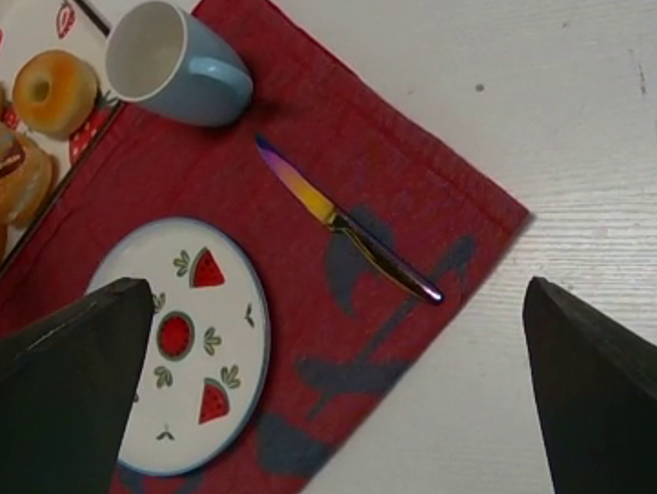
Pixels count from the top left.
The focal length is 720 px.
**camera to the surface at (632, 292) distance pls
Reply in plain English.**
The range from the camera to the surface at (632, 292) is 43.6 cm.

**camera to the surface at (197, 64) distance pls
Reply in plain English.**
The range from the camera to the surface at (197, 64) is 51.7 cm.

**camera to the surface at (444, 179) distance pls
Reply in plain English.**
The range from the camera to the surface at (444, 179) is 49.9 cm.

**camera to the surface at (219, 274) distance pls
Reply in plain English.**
The range from the camera to the surface at (219, 274) is 58.6 cm.

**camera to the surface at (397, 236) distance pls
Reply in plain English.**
The range from the camera to the surface at (397, 236) is 51.5 cm.

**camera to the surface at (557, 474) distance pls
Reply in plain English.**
The range from the camera to the surface at (557, 474) is 12.8 cm.

